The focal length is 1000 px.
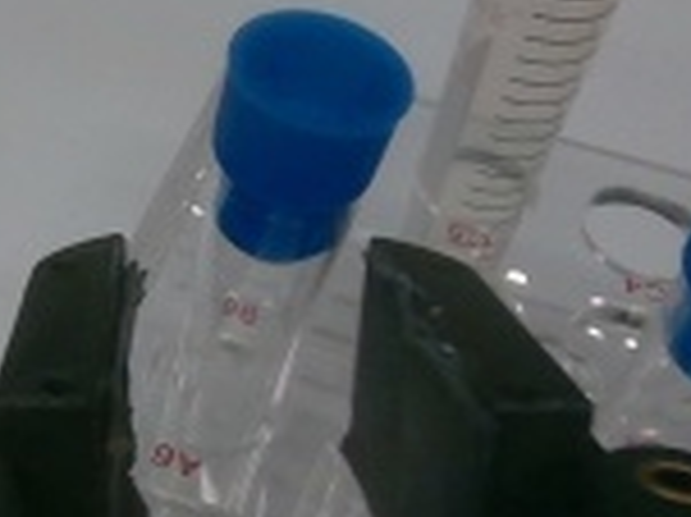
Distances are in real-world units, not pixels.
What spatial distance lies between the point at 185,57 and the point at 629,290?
6.22 inches

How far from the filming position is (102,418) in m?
0.073

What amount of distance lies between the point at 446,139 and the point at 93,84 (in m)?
0.141

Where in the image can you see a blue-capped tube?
(304, 134)

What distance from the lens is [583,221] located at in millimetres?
151

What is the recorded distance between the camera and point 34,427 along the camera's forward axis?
0.071 meters

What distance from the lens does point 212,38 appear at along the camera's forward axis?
275mm

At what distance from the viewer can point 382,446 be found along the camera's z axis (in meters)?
0.095

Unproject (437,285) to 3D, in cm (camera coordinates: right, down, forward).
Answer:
(0.8, 0.3, 9.6)

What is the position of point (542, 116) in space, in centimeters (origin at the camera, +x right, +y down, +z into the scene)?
(2.4, -1.8, 13.4)

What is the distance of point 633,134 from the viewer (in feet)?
0.910

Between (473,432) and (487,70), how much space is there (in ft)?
0.214

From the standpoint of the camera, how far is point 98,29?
0.880ft

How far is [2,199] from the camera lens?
0.223 m

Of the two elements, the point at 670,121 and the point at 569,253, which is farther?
the point at 670,121

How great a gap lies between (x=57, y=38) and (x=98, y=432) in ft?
0.701
